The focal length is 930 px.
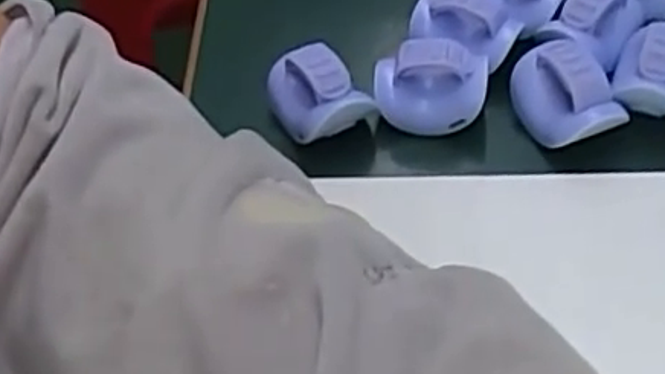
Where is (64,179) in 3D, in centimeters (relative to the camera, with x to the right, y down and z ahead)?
(-6.8, -0.2, 23.6)

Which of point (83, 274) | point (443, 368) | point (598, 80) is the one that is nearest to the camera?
point (443, 368)

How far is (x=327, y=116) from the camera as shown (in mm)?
331

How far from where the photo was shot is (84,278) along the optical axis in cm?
22.9

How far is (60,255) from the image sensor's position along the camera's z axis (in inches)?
9.13

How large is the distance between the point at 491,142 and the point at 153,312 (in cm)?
18.3

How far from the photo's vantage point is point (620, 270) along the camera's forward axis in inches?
13.34

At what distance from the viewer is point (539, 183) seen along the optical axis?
329 millimetres

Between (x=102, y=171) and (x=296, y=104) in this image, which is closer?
(x=102, y=171)

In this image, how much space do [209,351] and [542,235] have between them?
0.551ft

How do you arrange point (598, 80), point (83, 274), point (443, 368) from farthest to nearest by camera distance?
1. point (598, 80)
2. point (83, 274)
3. point (443, 368)

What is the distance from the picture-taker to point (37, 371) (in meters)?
0.237

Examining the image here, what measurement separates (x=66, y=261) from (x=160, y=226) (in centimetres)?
2.6

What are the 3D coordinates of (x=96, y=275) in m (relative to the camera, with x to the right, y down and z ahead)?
(-0.058, 0.022, 0.228)

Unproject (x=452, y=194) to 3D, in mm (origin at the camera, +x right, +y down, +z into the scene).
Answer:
(43, 3, 334)

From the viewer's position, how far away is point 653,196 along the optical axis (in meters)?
0.327

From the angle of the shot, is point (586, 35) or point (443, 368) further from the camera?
point (586, 35)

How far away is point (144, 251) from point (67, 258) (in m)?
0.020

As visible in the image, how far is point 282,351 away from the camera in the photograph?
0.676ft

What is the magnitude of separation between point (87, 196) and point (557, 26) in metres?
0.198

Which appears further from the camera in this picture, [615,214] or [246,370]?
[615,214]

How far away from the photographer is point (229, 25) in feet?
2.779
